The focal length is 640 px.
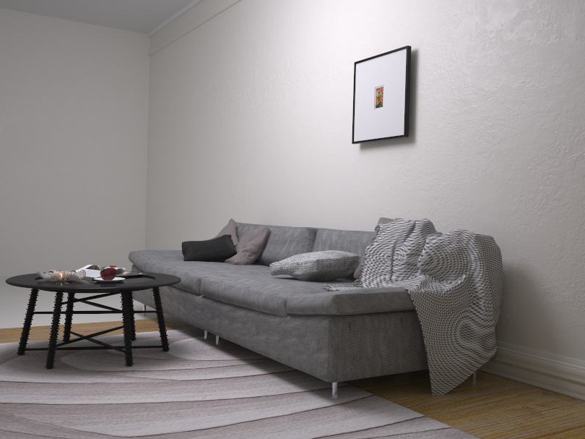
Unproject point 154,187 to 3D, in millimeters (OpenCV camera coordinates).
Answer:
(-1806, -415, 8440)

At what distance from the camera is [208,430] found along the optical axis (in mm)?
2429

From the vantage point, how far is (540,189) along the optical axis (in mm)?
3203

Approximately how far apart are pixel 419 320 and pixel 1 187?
6414 millimetres

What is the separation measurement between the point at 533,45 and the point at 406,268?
4.33 ft

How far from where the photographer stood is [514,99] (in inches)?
132

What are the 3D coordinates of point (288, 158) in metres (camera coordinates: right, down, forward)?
(-0.03, -0.52, 5.42)

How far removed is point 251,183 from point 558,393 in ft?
11.8

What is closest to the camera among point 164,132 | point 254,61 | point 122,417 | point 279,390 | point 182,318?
point 122,417

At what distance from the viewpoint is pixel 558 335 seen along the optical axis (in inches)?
122

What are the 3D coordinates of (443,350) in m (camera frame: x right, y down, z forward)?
(0.71, 0.62, 3.01)

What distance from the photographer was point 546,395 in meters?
3.03

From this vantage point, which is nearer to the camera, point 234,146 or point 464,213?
point 464,213

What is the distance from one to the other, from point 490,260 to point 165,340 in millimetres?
1907

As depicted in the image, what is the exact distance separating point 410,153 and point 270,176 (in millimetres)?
1877

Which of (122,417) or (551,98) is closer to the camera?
(122,417)

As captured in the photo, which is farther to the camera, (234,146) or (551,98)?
(234,146)

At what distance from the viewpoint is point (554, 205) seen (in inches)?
123

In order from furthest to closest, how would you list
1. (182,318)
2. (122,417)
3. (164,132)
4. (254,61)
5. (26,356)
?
(164,132) → (254,61) → (182,318) → (26,356) → (122,417)

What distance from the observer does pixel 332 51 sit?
16.0 feet

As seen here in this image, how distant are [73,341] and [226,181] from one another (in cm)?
321

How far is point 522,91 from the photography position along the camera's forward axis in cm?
331

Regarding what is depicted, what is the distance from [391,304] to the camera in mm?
2891
